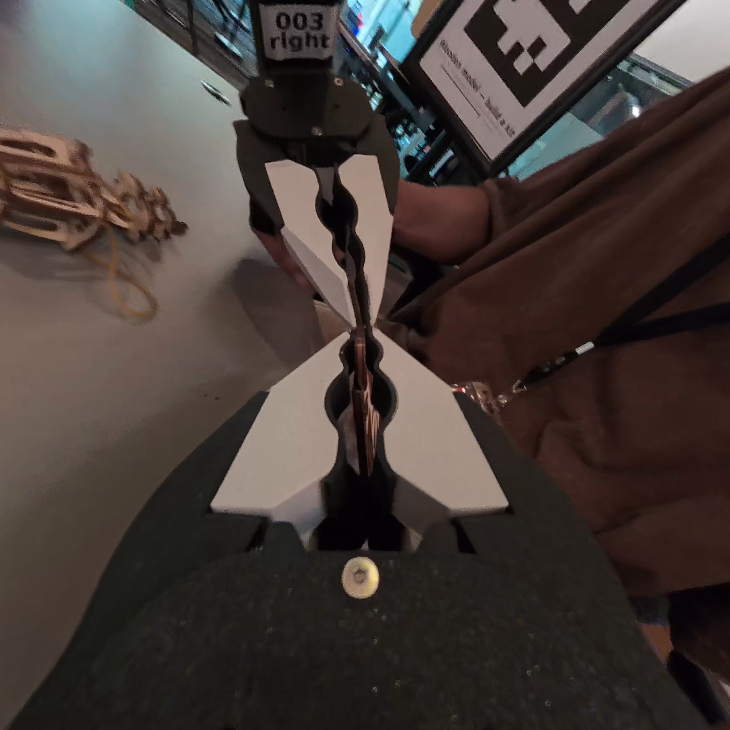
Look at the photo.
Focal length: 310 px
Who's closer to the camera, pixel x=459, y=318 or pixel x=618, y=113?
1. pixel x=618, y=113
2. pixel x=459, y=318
2. pixel x=459, y=318

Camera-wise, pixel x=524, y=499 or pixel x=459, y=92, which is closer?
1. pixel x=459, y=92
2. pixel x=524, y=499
2. pixel x=524, y=499

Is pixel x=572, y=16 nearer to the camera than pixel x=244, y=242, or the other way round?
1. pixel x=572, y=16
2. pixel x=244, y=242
2. pixel x=244, y=242

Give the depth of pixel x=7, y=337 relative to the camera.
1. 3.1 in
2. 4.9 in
2. 4.9 in

